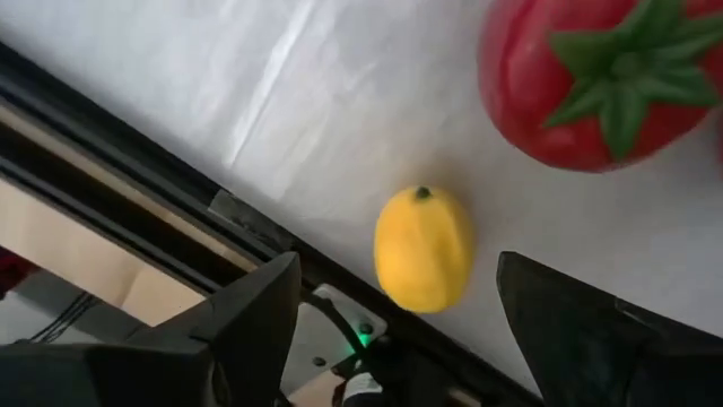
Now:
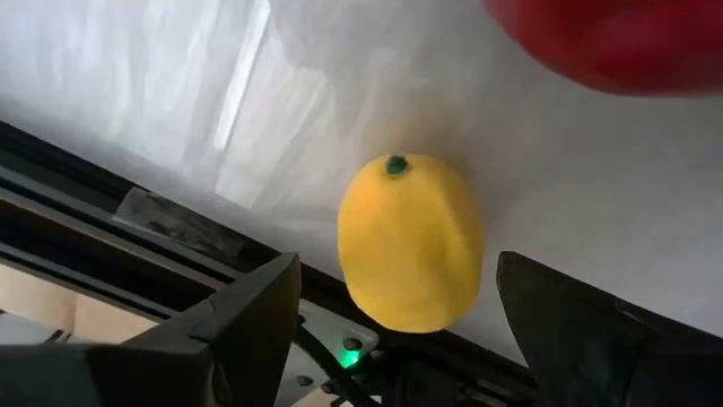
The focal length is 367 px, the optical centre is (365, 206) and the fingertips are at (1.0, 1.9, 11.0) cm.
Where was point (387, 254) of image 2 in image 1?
[408, 250]
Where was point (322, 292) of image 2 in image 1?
[344, 282]
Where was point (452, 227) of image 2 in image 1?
[455, 240]
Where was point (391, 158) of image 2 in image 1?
[419, 188]
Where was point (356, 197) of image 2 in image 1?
[393, 210]
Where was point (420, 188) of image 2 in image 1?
[437, 210]
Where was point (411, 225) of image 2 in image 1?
[429, 234]
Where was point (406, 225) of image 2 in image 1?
[425, 234]
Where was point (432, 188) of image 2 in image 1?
[444, 211]
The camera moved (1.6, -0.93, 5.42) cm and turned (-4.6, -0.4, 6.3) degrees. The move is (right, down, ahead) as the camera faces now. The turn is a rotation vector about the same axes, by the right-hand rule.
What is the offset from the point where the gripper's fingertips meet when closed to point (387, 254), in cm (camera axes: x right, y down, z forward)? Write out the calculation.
In image 1: (408, 250)
Lens distortion: small
Corrected for the turn = (408, 250) rotated by (4.6, 0.4, -6.3) degrees = (413, 215)
Disparity in y = 215 - 254 = -39 px
Pixels from centre = 215 - 206 = 9 px
Depth = (focal length * move down - pixels from centre * move ahead) / disparity = (367 * (-0.93) - 9 * 5.42) / (-39) = (-341.31 - 48.78) / (-39) = -390.09 / (-39) = 10.0 cm
Right of the camera = (x - centre x) * depth / focal length = (387 - 365) * 10.0 / 367 = 0.6 cm
Down from the camera = (y - centre y) * depth / focal length = (254 - 206) * 10.0 / 367 = 1.3 cm
Offset = (right, down, depth) - fingertips = (0.6, 1.3, 10.0) - (1.0, 1.9, 11.0) = (-0.4, -0.6, -1.0) cm
Between the fingers? yes
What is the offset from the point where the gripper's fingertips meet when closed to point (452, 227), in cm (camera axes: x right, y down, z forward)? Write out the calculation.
In image 1: (455, 240)
Lens distortion: small
Corrected for the turn = (455, 240) rotated by (4.6, 0.4, -6.3) degrees = (459, 200)
Disparity in y = 200 - 227 = -27 px
Pixels from centre = 200 - 206 = -6 px
Depth = (focal length * move down - pixels from centre * move ahead) / disparity = (367 * (-0.93) - (-6) * 5.42) / (-27) = (-341.31 - (-32.52)) / (-27) = -308.79 / (-27) = 11.4 cm
Right of the camera = (x - centre x) * depth / focal length = (452 - 365) * 11.4 / 367 = 2.7 cm
Down from the camera = (y - centre y) * depth / focal length = (227 - 206) * 11.4 / 367 = 0.7 cm
Offset = (right, down, depth) - fingertips = (2.7, 0.7, 11.4) - (1.0, 1.9, 11.0) = (1.7, -1.2, 0.4) cm
Between the fingers? maybe
